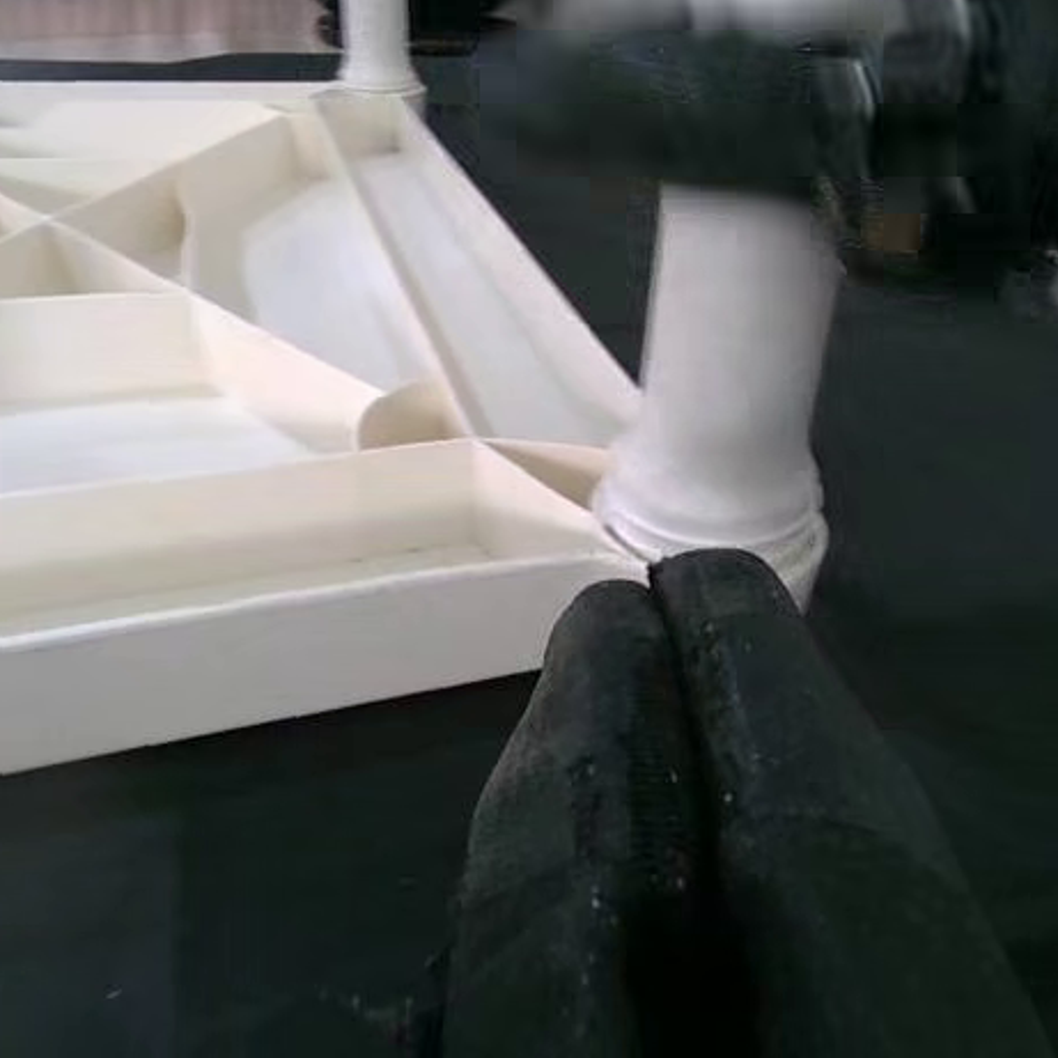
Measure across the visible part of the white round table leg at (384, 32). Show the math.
Actual span ~ 3.9 cm
Edges: (342, 34), (408, 32)
Span in the image = sqrt((408 - 342)**2 + (34 - 32)**2) = 66 px
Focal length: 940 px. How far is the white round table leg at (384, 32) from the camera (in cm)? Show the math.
Depth = focal length * actual span / span in the image = 940 * 3.9 / 66 = 55.5 cm
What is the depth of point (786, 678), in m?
0.071
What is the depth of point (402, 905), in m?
0.170
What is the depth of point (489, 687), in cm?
21.4
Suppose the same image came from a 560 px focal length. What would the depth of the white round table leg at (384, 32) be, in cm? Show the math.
Depth = focal length * actual span / span in the image = 560 * 3.9 / 66 = 33.1 cm
